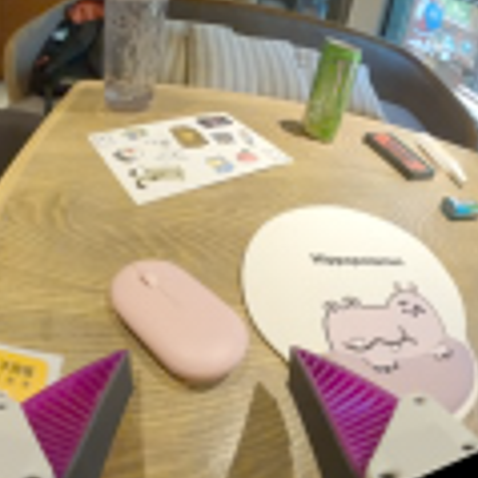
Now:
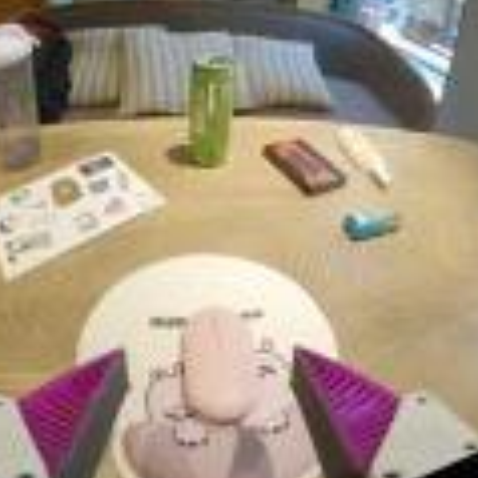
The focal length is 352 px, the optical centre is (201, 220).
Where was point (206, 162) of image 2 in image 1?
[320, 136]
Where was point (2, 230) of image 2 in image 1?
[120, 159]
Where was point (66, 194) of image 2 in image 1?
[189, 139]
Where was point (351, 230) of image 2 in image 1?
[448, 211]
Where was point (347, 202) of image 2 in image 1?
[437, 191]
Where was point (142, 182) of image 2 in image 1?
[265, 142]
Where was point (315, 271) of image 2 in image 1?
[430, 237]
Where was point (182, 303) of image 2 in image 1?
[337, 245]
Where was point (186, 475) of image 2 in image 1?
hidden
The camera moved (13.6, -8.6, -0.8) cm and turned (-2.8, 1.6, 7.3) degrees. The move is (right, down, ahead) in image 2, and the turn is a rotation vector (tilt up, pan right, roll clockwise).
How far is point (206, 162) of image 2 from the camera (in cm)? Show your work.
Match in image 1: (320, 136)
Lens distortion: too large to triangulate
Depth by eye ≈ 49.8 cm
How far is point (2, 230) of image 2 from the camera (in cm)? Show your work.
Match in image 1: (120, 159)
Lens distortion: too large to triangulate
Depth by eye ≈ 38.2 cm
